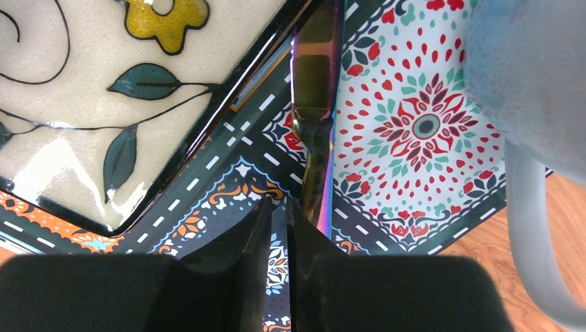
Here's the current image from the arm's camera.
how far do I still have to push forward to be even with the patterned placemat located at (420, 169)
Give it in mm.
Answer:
About 9mm along the axis.
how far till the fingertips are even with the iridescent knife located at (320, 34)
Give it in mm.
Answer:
Roughly 24mm ahead of the tips.
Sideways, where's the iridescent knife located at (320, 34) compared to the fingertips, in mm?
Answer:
Probably 17mm to the right.
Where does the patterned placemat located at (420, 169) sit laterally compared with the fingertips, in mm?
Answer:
Something like 69mm to the right.
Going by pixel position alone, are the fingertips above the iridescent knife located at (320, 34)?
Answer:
No.
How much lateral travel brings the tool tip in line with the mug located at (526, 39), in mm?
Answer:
That's 72mm to the right.
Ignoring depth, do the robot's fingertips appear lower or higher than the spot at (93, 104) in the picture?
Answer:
In the picture, the robot's fingertips appear lower than the spot at (93, 104).
